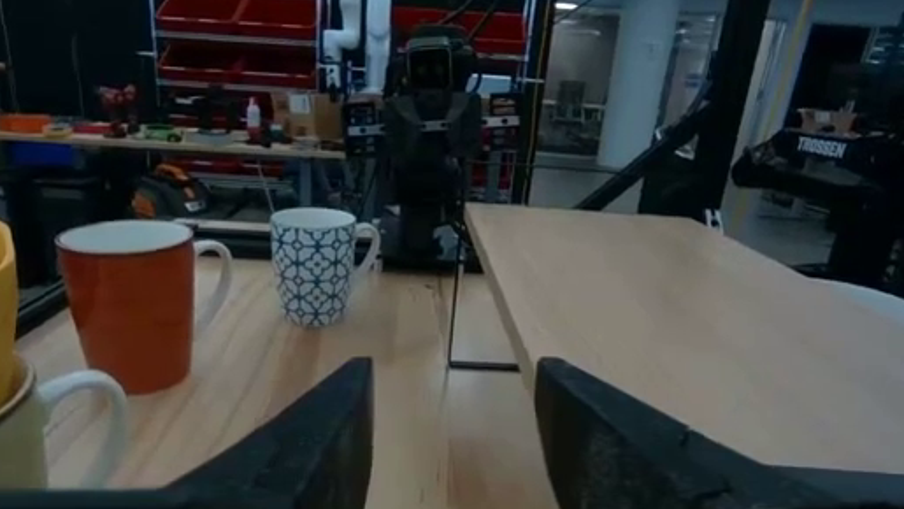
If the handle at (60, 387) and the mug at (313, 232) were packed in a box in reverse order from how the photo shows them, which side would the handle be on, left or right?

right

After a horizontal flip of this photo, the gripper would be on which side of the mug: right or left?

left

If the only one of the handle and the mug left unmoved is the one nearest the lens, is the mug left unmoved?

no

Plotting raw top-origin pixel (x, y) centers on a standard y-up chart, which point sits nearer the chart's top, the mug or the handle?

the handle

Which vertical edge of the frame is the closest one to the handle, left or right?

left

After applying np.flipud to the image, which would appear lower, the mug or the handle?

the mug

